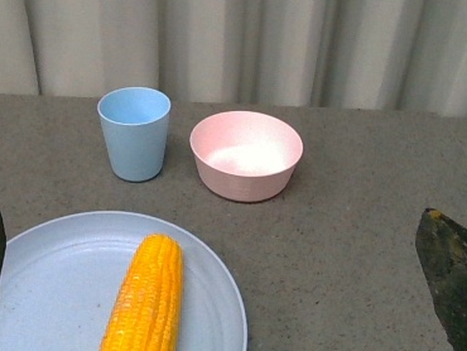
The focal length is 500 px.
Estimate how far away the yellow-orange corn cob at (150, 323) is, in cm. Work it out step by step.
True size ≈ 4.9 cm
Opposite edges: (111, 317), (178, 328)
Size in pixels = √((178 − 111)² + (328 − 317)²) = 68 px
Distance = focal length × true size / size in pixels = 500 × 4.9 / 68 = 36.0 cm
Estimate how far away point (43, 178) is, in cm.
56.0
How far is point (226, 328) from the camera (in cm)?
37.4
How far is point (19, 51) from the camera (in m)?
0.69
